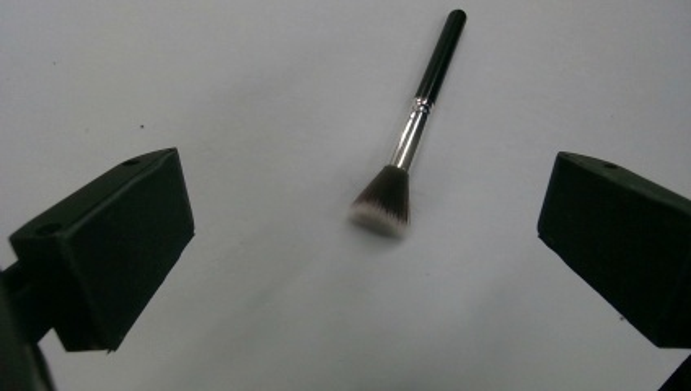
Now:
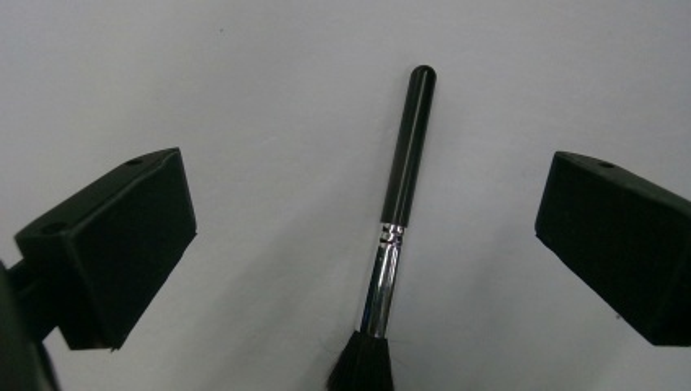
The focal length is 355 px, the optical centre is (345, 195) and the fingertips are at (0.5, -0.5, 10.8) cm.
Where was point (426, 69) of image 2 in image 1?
[460, 12]
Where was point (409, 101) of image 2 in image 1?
[443, 37]
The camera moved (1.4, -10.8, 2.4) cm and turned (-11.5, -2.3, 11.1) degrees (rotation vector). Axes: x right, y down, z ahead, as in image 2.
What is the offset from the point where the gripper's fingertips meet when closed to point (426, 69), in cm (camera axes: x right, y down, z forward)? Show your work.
In image 1: (460, 12)
Lens distortion: small
Corrected for the turn = (460, 12) rotated by (11.5, 2.3, -11.1) degrees = (443, -118)
Disparity in y = -118 - 69 = -187 px
Pixels from centre = -118 - 195 = -313 px
Depth = (focal length * move down - pixels from centre * move ahead) / disparity = (355 * (-10.8) - (-313) * 2.4) / (-187) = (-3834 - (-751.2)) / (-187) = -3082.8 / (-187) = 16.5 cm
Right of the camera = (x - centre x) * depth / focal length = (426 - 345) * 16.5 / 355 = 3.8 cm
Down from the camera = (y - centre y) * depth / focal length = (69 - 195) * 16.5 / 355 = -5.9 cm
Offset = (right, down, depth) - fingertips = (3.8, -5.9, 16.5) - (0.5, -0.5, 10.8) = (3.3, -5.4, 5.7) cm
Between the fingers? no
